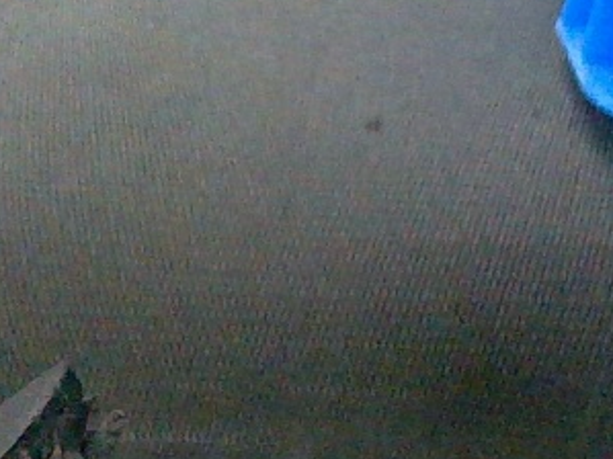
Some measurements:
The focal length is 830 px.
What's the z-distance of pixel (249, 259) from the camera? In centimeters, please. The depth is 18.0 centimeters.
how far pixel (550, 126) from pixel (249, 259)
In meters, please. Somewhere around 0.082 meters.
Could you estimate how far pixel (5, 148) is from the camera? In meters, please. I'd say 0.209 meters.
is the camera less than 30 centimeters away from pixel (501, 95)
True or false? True.
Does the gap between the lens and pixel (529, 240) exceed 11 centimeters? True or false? True.
